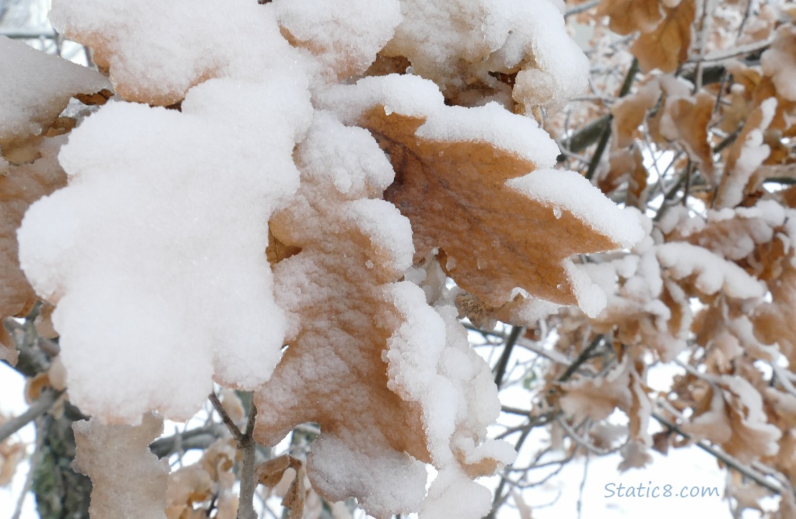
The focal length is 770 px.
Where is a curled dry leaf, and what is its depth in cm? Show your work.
Position in the image: (494, 196)
Endpoints: (360, 86), (601, 303)
Apparent size = sqrt((601 - 360)^2 + (303 - 86)^2) = 324 px
True size: about 9.4 cm
Depth = focal length * true size / apparent size = 770 * 9.4 / 324 = 22.3 cm
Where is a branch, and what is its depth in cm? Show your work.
Position in the image: (720, 456)
Endpoints: (652, 413), (781, 493)
Apparent size = sqrt((781 - 652)^2 + (493 - 413)^2) = 152 px
True size: about 12.4 cm
Depth = focal length * true size / apparent size = 770 * 12.4 / 152 = 62.8 cm
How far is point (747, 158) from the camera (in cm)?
41.7
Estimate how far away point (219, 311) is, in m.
0.193
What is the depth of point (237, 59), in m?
0.210
